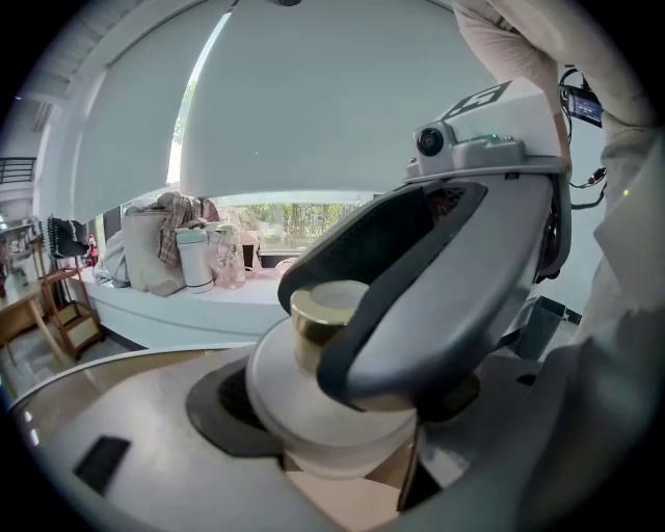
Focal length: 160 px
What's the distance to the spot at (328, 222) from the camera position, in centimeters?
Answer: Depth: 80.6 cm.
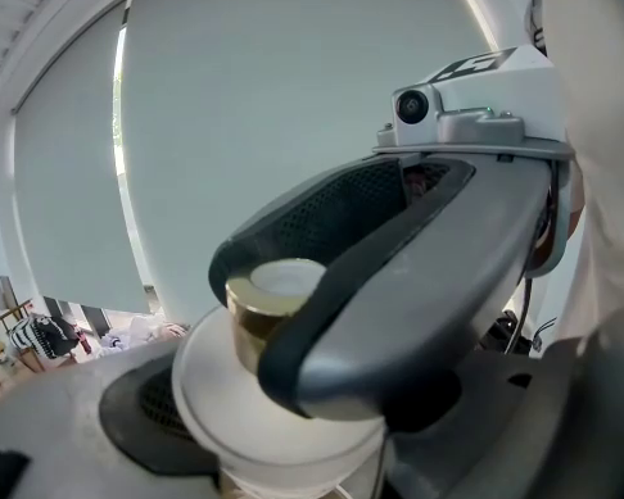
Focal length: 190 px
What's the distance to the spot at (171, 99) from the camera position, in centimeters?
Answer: Depth: 51.1 cm.
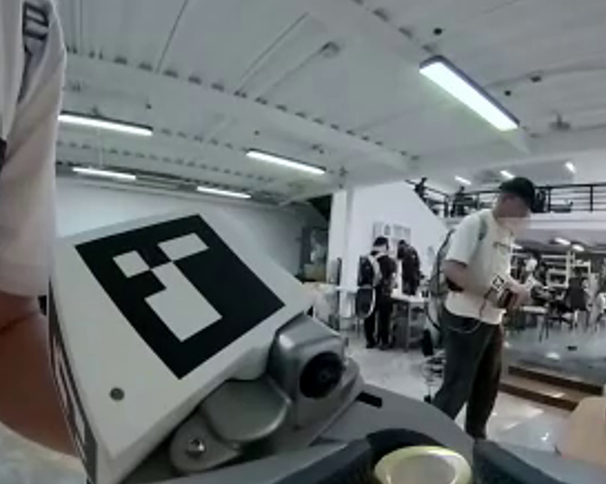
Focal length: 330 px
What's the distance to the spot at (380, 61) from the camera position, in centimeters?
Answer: Depth: 265.0 cm.
